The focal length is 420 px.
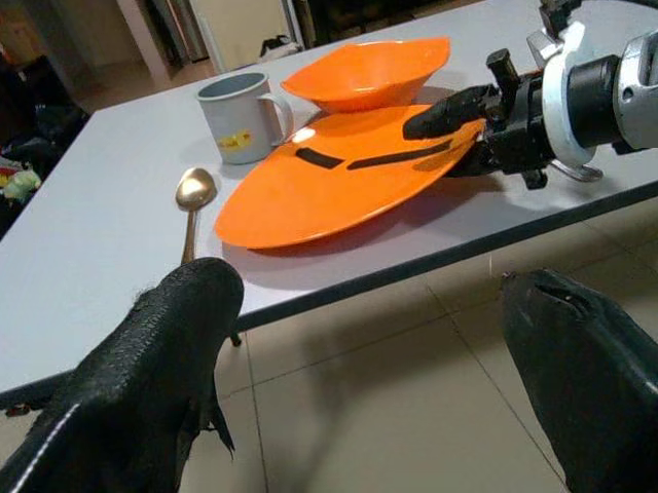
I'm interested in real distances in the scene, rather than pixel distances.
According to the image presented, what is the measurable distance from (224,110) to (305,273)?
0.225 metres

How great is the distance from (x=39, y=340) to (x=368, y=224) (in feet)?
0.868

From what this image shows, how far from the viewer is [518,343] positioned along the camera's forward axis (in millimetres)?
89

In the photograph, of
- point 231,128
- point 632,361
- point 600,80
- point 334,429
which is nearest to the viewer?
point 632,361

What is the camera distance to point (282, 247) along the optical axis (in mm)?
334

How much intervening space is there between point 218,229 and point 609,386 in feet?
1.026

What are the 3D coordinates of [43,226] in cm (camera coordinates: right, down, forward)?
(-31.9, -2.6, 46.3)

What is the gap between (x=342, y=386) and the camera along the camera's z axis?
94.2 cm

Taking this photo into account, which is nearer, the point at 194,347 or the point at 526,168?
the point at 194,347

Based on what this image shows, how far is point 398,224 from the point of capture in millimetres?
324

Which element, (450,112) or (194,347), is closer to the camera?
(194,347)

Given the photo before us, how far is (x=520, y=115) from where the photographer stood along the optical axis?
0.248 meters

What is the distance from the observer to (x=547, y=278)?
0.276 ft

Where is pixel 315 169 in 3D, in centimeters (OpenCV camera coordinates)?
(-1.5, -7.7, 40.7)

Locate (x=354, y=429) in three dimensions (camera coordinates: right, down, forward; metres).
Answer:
(0.049, 0.375, 0.868)

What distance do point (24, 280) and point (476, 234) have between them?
39.7 centimetres

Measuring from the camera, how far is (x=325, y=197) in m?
0.360

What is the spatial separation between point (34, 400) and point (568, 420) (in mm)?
339

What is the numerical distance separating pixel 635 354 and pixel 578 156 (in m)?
0.215

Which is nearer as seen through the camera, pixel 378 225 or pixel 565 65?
pixel 565 65

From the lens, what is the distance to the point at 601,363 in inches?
2.53

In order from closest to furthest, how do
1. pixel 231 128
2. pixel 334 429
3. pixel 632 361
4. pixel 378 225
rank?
pixel 632 361
pixel 378 225
pixel 231 128
pixel 334 429

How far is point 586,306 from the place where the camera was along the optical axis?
0.071m
